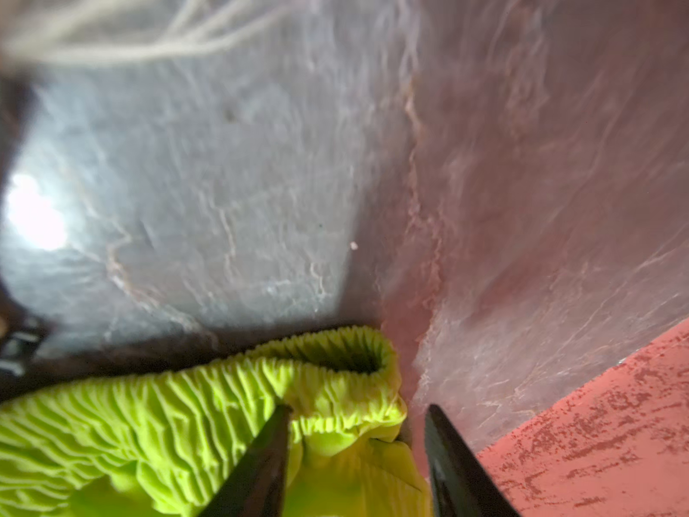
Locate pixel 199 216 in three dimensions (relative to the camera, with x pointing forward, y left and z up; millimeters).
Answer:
(60, 29, 8)

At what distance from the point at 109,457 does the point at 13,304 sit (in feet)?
0.193

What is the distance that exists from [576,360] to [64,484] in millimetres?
250

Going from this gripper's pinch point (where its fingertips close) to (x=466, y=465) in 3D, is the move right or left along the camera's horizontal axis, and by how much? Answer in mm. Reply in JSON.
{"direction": "right", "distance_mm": 25}

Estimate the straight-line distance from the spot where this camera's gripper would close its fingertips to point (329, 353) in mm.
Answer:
23

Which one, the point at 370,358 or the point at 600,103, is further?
the point at 370,358

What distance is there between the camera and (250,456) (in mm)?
74

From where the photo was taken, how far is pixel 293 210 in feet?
0.207

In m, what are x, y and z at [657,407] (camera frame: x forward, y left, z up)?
(0.205, -0.233, -0.103)

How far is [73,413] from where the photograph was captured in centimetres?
8.7

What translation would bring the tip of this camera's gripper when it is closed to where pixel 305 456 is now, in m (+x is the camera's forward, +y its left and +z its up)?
(0.017, 0.018, -0.020)

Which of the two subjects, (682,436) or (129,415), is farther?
(682,436)

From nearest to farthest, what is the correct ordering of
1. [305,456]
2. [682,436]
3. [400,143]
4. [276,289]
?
[400,143], [276,289], [305,456], [682,436]

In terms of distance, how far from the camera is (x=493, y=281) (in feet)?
0.319

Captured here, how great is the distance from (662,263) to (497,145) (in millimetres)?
111

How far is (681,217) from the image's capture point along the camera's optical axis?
0.092 m

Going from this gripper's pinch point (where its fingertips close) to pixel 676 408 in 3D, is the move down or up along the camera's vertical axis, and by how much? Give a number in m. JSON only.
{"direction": "down", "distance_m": 0.049}

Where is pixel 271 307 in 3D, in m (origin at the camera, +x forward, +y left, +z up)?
(0.084, 0.021, -0.013)

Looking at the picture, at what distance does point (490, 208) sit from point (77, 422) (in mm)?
130

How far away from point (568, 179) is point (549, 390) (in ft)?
0.682

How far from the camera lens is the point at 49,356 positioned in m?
0.081

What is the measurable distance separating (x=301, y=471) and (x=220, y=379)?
0.053 m

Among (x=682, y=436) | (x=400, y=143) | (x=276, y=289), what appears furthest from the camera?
(x=682, y=436)

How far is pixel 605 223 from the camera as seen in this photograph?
0.087m

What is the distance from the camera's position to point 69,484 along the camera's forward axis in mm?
100

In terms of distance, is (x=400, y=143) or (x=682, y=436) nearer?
(x=400, y=143)

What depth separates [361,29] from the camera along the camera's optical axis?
43mm
